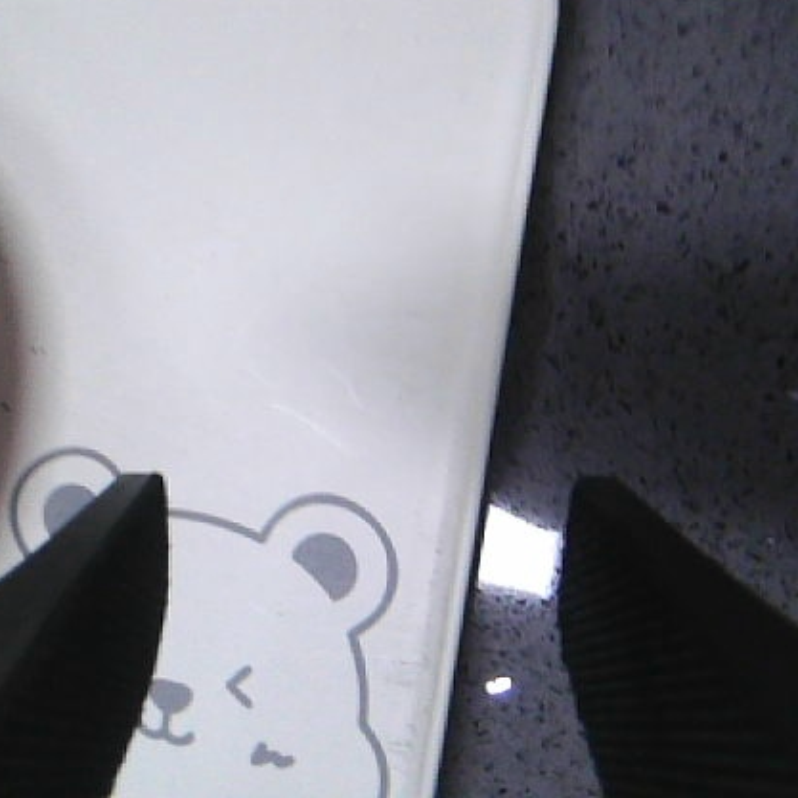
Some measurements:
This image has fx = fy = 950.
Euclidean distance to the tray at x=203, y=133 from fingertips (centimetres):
15.1
